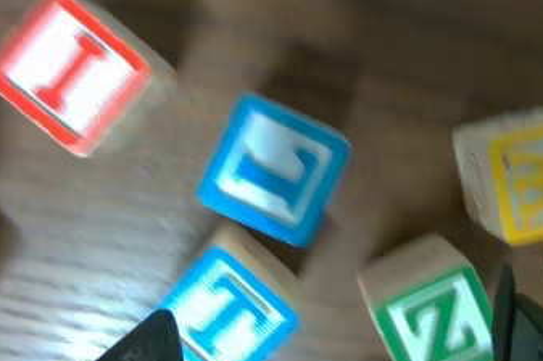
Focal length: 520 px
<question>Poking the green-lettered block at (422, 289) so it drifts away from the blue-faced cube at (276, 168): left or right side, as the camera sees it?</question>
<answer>left</answer>
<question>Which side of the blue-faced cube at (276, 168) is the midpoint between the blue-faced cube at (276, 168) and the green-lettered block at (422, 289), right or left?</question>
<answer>right</answer>
